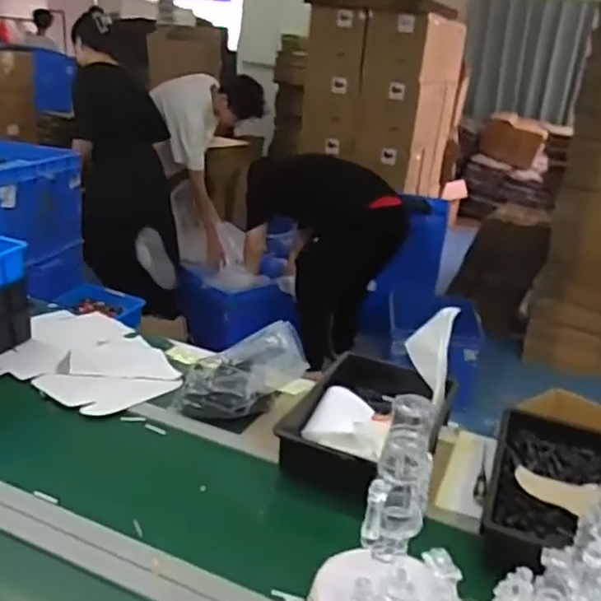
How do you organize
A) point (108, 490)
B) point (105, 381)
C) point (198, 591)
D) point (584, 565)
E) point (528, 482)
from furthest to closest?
point (105, 381) → point (108, 490) → point (528, 482) → point (198, 591) → point (584, 565)

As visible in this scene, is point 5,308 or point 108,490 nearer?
point 108,490

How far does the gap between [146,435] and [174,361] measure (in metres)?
0.326

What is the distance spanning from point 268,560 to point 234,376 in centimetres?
37.3

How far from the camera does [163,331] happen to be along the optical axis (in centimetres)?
273.6

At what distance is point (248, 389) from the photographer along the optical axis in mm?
1317

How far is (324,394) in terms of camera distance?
4.431ft

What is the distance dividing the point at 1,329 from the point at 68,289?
95.3cm

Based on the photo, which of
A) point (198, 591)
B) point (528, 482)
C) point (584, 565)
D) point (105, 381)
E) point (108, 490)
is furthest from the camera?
point (105, 381)

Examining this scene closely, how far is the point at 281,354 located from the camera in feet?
4.596

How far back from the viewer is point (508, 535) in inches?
39.88

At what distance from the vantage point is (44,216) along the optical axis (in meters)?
2.238

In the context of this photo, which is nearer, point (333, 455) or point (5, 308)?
point (333, 455)

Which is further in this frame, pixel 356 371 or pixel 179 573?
pixel 356 371

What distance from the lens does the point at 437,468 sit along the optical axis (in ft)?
4.352

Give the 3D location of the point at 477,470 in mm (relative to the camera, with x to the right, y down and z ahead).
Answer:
(342, 329, 1249)

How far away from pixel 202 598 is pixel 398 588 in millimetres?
321

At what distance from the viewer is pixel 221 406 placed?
1.337 m

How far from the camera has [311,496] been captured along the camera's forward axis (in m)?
1.161

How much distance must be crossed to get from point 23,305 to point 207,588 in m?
0.899

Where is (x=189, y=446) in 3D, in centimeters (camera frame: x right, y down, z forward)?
(-22.7, 30.0, 132.3)

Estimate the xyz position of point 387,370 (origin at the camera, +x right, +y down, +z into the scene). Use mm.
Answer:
(200, 162, 1486)

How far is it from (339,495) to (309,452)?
0.295ft
